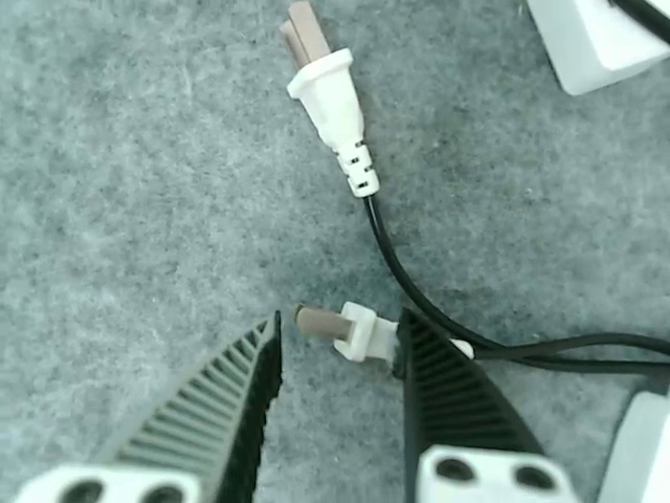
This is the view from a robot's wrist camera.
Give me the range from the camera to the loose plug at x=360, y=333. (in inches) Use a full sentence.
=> The distance from the camera to the loose plug at x=360, y=333 is 4.8 inches.
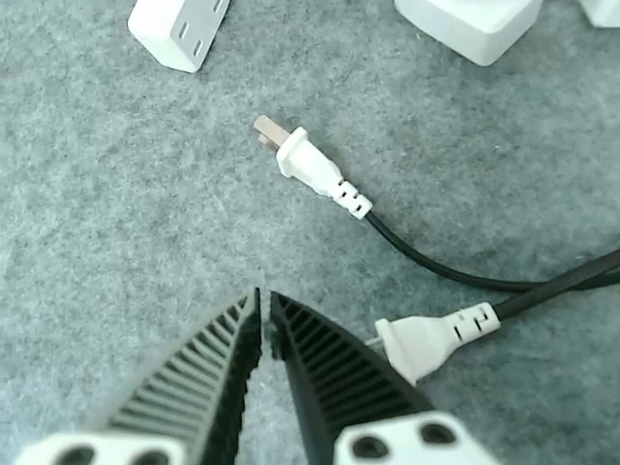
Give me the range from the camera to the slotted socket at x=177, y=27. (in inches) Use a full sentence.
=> The distance from the camera to the slotted socket at x=177, y=27 is 5.7 inches.
